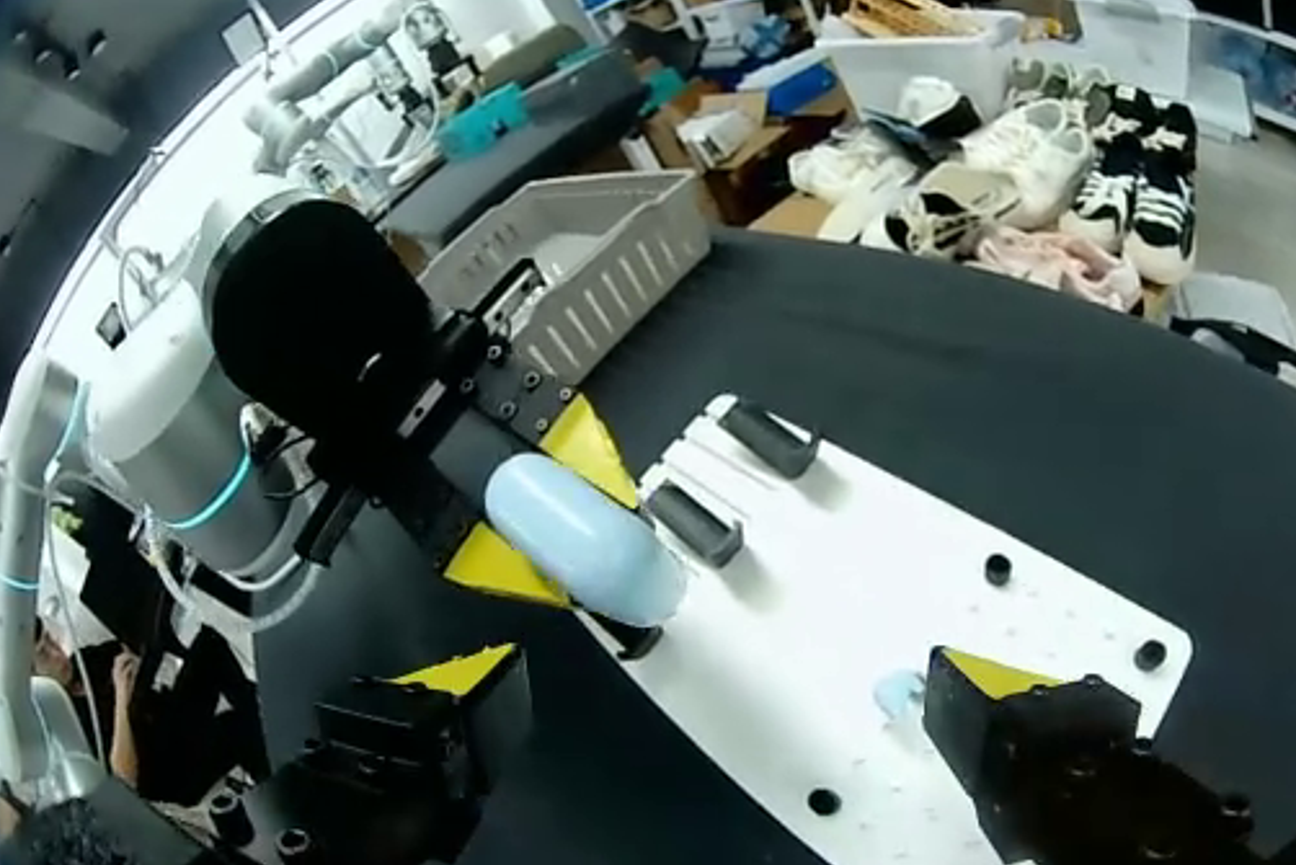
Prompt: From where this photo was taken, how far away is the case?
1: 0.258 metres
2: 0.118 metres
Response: 2

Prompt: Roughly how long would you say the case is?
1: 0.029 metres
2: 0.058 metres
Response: 2

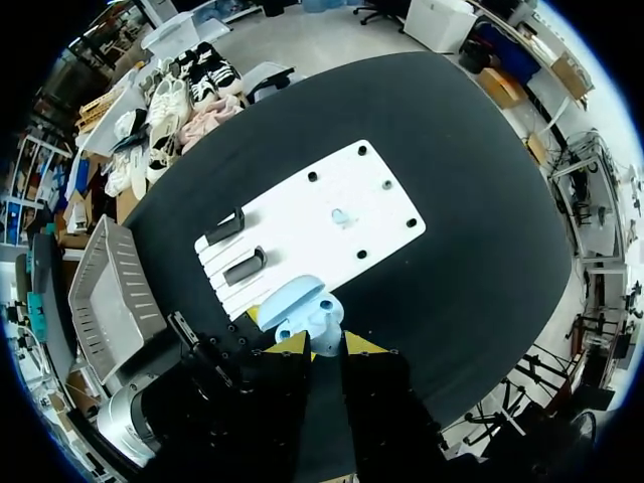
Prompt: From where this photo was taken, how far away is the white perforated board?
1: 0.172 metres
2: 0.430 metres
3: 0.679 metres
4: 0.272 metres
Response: 4

